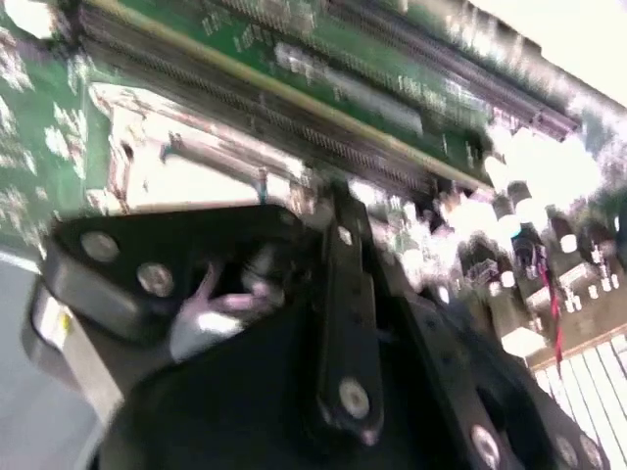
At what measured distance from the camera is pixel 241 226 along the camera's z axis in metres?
0.10

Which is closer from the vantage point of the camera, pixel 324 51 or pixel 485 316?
pixel 324 51

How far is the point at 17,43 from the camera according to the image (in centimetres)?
11.3

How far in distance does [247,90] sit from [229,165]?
0.03 m

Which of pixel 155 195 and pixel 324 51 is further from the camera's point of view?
pixel 155 195

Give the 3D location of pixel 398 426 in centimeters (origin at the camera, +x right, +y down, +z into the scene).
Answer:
(1.6, 3.6, 7.1)

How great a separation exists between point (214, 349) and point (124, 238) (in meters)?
0.03

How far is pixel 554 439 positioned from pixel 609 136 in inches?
4.19

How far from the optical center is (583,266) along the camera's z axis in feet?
0.51

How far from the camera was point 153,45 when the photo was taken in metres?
0.12

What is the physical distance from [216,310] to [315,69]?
0.07 m

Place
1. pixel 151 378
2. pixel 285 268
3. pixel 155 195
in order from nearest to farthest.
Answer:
pixel 151 378, pixel 285 268, pixel 155 195

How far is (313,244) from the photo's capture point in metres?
0.12

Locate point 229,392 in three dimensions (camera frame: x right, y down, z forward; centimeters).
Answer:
(-1.4, 2.6, 6.4)

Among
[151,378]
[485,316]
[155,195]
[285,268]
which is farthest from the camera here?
[485,316]

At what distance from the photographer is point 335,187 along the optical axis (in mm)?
151

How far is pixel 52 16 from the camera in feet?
0.36

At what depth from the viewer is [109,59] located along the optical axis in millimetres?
130

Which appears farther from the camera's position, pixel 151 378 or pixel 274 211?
pixel 274 211

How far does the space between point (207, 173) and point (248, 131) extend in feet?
0.08

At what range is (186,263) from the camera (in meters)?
0.08

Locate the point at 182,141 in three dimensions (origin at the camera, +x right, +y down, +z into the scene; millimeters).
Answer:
(-49, -34, 147)

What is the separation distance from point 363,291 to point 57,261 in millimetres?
64
